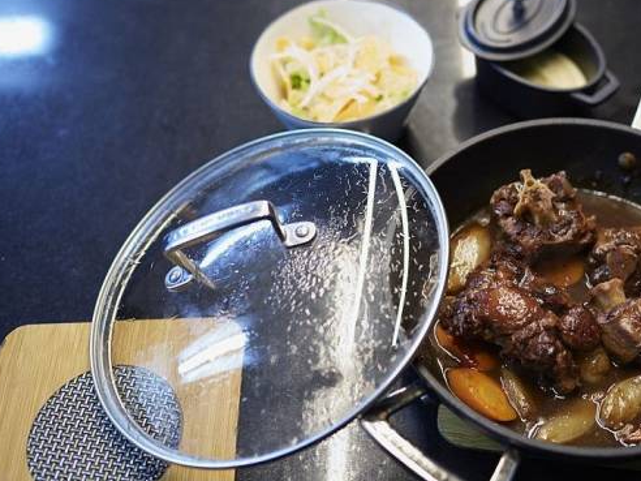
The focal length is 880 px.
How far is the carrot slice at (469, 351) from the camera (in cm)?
69.2
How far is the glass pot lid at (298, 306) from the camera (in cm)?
62.6
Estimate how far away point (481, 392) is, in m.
0.666
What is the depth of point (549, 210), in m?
0.731
